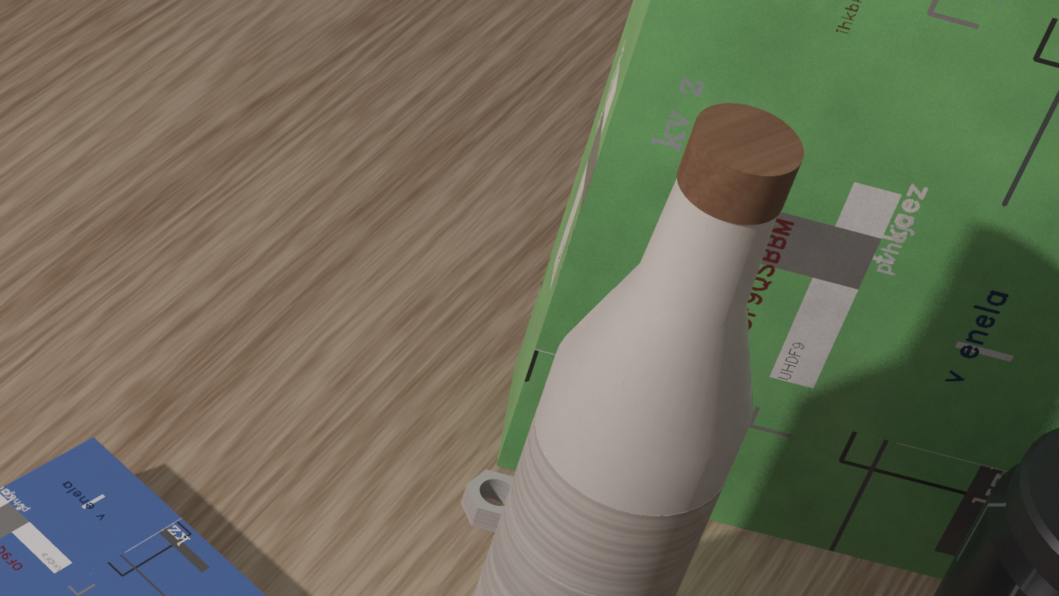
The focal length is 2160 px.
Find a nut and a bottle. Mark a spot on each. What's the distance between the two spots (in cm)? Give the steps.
Nut: at (482, 490), depth: about 76.6 cm
Bottle: at (651, 385), depth: about 59.8 cm
Offset across the image: about 6.7 cm
Depth offset = 76.6 - 59.8 = 16.8 cm
Straight-line distance = sqrt(offset across the image^2 + depth offset^2) = sqrt(6.7^2 + 16.8^2) = 18.1 cm
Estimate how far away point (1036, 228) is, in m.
0.685
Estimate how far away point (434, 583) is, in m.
0.736
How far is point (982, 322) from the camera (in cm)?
71.2
